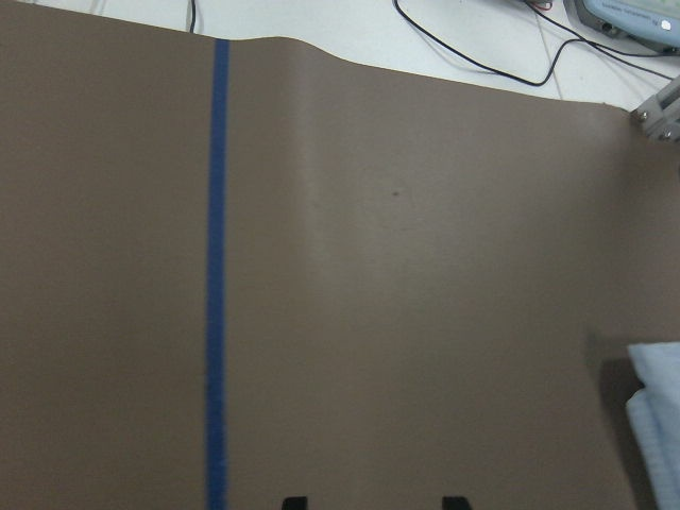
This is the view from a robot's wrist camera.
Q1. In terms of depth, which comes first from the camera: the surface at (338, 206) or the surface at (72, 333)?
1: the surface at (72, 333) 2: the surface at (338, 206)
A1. 1

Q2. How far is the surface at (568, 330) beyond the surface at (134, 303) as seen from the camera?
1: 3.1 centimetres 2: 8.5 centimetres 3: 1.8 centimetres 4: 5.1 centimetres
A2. 4

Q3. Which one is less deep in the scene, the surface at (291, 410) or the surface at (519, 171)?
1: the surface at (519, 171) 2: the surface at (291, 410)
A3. 2

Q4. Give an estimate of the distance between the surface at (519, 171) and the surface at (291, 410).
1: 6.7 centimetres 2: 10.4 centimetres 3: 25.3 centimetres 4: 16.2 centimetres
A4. 3

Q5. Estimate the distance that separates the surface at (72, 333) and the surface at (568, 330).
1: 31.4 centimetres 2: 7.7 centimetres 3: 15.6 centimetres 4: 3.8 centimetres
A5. 1

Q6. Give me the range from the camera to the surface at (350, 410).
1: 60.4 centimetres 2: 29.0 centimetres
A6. 2

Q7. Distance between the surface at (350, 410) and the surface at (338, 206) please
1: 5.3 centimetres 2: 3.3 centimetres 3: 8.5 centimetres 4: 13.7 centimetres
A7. 4

